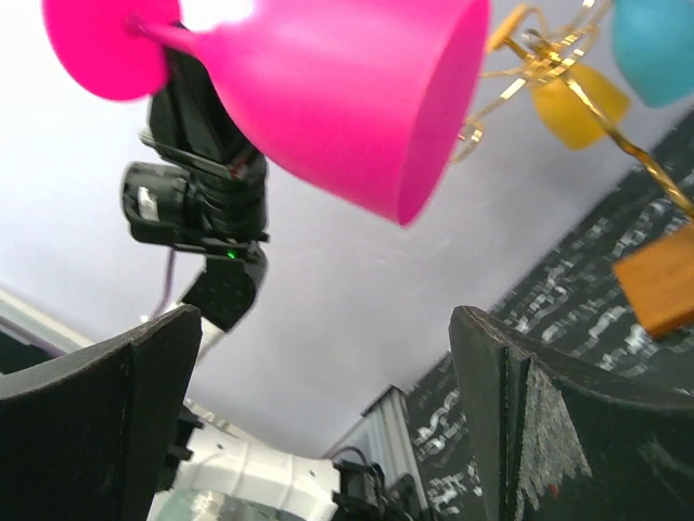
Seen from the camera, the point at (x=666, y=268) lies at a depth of 50.4 cm.
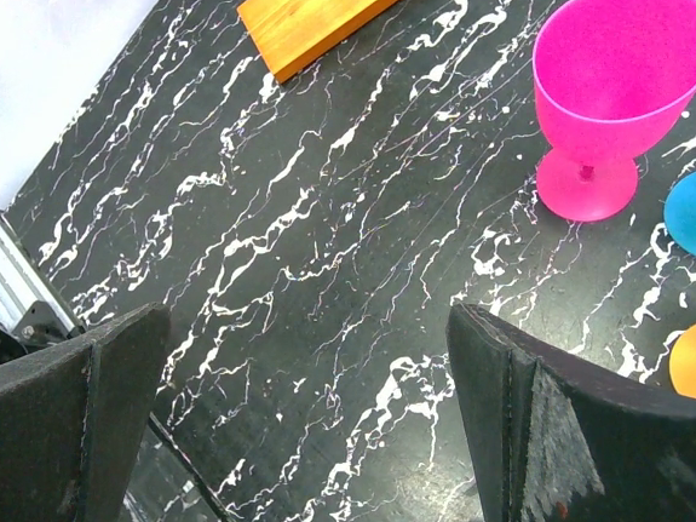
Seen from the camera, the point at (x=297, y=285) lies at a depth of 46.3 cm.
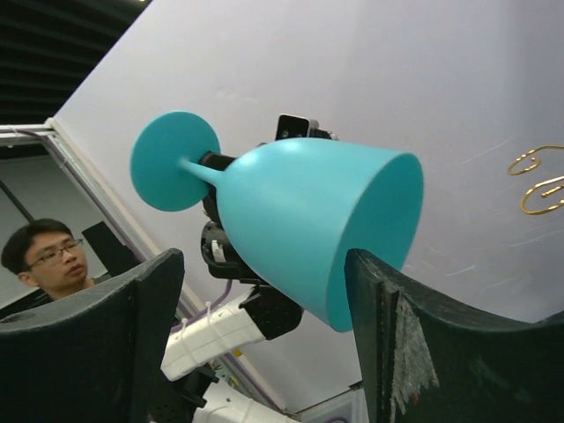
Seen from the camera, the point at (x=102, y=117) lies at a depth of 77.8 cm.
